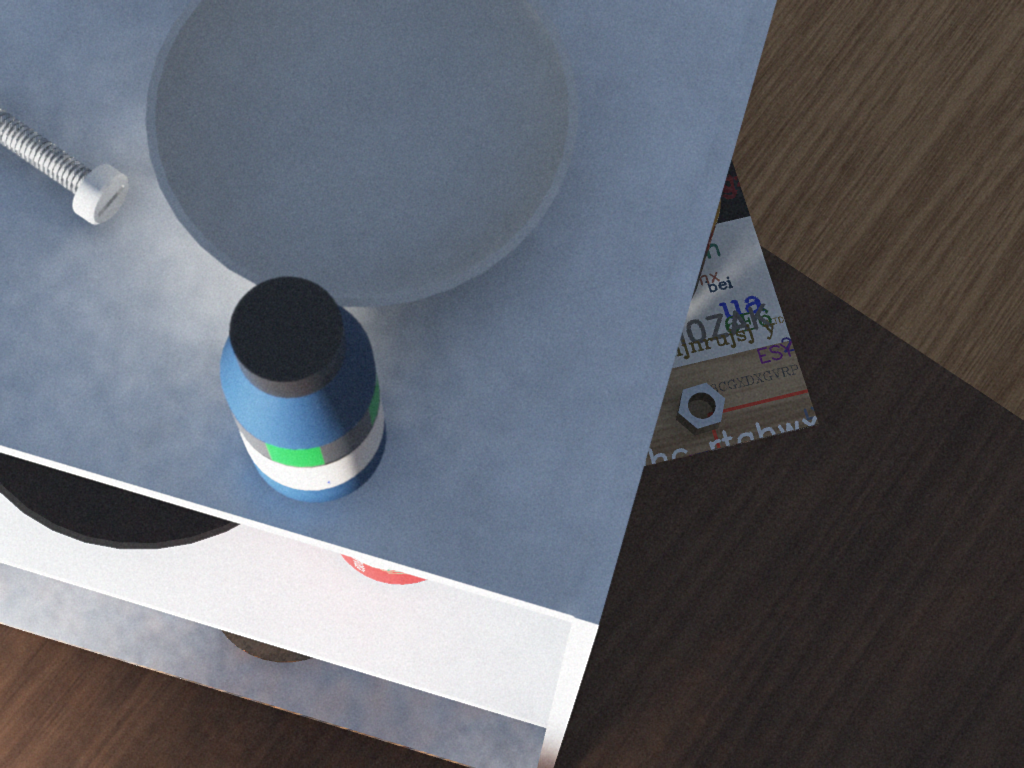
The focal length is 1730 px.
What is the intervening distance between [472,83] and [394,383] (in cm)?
10.7

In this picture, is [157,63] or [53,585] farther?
[53,585]

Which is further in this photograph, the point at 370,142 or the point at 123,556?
the point at 123,556

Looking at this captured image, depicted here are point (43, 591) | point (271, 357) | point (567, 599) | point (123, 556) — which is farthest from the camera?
point (43, 591)

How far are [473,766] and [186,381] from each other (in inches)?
18.49

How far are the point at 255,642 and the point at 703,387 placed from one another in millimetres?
301

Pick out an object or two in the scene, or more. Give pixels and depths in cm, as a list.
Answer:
- nut (706, 396): 103.5 cm
- bottle (303, 390): 46.0 cm

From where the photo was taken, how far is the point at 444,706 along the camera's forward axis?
0.972m

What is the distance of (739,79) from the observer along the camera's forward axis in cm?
59.0

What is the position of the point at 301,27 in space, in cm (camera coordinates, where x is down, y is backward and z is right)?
(-12.0, -58.1, -7.1)

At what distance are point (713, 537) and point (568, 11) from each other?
1.585ft

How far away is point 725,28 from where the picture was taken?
597 millimetres

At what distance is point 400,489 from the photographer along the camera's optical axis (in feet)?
1.774

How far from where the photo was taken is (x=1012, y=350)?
1.730 m

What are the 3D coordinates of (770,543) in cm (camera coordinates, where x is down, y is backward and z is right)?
(9.4, -101.7, 15.2)

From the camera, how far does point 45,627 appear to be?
3.226ft

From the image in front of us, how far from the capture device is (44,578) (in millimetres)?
993

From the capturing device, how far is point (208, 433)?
1.790 ft
